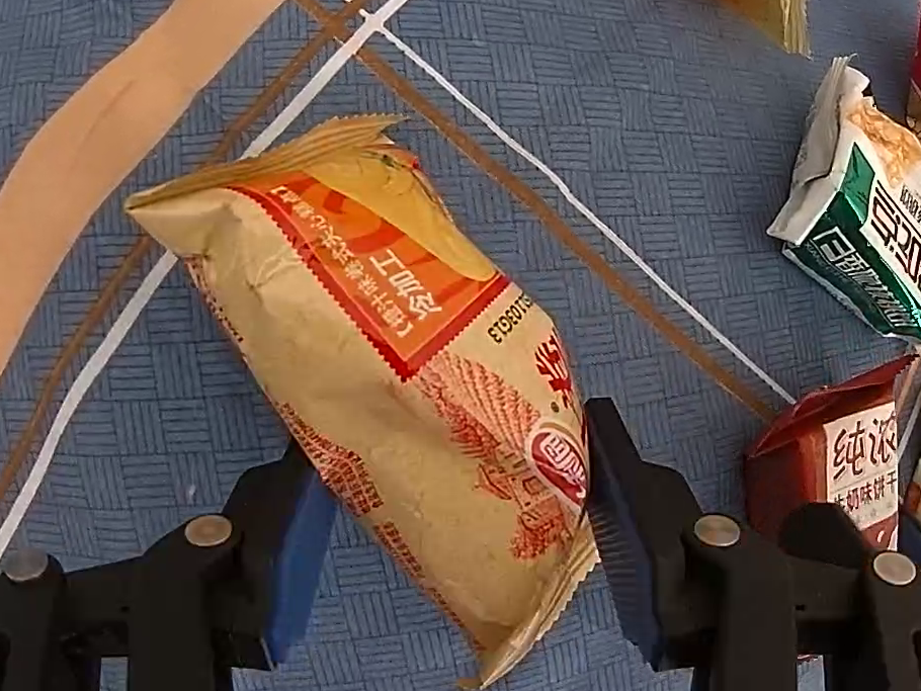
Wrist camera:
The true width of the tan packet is 4.2 cm.
